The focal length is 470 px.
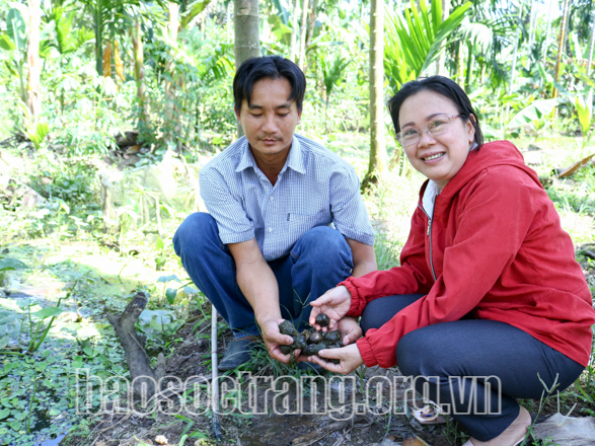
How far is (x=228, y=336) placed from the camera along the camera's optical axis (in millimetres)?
2189

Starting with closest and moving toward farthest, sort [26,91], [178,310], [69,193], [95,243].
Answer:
[178,310]
[95,243]
[69,193]
[26,91]

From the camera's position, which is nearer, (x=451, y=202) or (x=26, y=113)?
(x=451, y=202)

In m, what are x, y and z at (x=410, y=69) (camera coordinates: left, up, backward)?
(-1.11, 1.52, -4.65)

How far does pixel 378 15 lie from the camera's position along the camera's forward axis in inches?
164

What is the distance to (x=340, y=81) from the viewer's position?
8353mm

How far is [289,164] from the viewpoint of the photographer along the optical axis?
6.21ft

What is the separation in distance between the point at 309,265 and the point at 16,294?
5.99 ft

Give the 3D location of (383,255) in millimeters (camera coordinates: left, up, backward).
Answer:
(-497, -190, -2716)

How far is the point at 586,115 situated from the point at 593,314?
17.8 ft

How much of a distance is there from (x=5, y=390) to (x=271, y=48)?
7.04 metres

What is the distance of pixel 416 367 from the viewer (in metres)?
1.32

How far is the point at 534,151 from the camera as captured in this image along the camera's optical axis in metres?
7.80

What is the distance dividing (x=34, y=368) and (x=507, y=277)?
181 cm

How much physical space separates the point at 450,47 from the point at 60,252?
24.0 ft

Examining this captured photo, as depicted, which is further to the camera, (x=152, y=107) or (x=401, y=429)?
(x=152, y=107)

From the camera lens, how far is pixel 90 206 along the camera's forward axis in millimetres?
4305

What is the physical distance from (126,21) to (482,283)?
7.66 m

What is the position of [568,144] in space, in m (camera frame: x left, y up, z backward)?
(-5.03, 1.46, -8.81)

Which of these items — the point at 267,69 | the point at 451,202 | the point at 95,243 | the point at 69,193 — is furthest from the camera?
the point at 69,193

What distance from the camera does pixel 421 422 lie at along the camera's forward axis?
1.57 meters

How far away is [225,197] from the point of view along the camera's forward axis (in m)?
1.90
